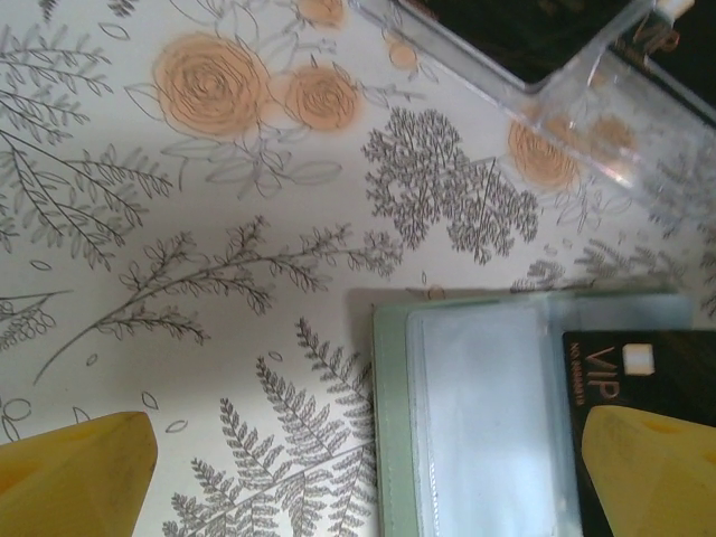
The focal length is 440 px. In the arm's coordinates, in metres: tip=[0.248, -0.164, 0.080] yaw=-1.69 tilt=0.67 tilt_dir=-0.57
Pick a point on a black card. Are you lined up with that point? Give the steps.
Black card: at (675, 386)
Where the gripper would land if lowered straight down: (307, 390)
Gap right in the picture: about 0.125 m
Gap up in the picture: about 0.000 m
Picture right, in the arm's axes = (cos(yaw), sin(yaw)) = (cos(-1.69), sin(-1.69)) = (-0.119, -0.993)
Picture up, in the arm's axes = (-sin(yaw), cos(yaw)) = (0.993, -0.119)
Move = gap right * picture right + gap up * picture up = 0.125 * (-0.119, -0.993) + 0.000 * (0.993, -0.119) = (-0.015, -0.124) m
New position = tip + move = (0.248, -0.164) + (-0.015, -0.124) = (0.233, -0.288) m
Distance to move = sqrt((-0.015)^2 + (-0.124)^2) = 0.125 m
Lined up (within 0.02 m)? 0.125 >= 0.02, so no
